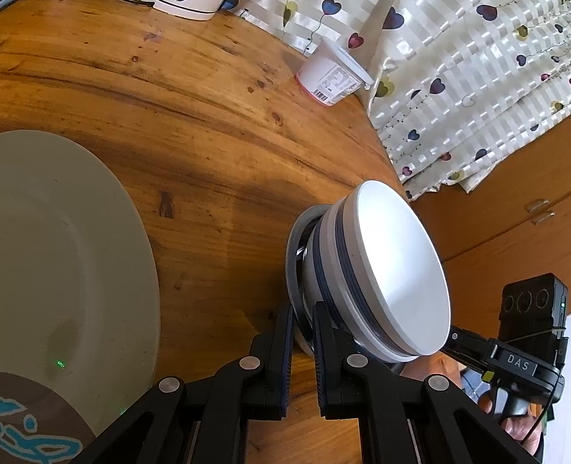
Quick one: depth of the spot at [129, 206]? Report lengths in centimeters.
9.9 centimetres, roughly.

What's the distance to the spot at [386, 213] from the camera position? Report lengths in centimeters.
I'd estimate 14.1 centimetres.

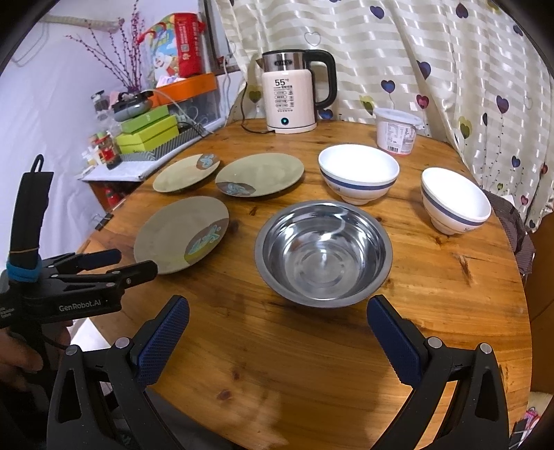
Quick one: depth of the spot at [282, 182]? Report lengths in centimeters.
32.4 centimetres, roughly.

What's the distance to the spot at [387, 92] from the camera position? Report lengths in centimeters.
I'd estimate 49.6 centimetres.

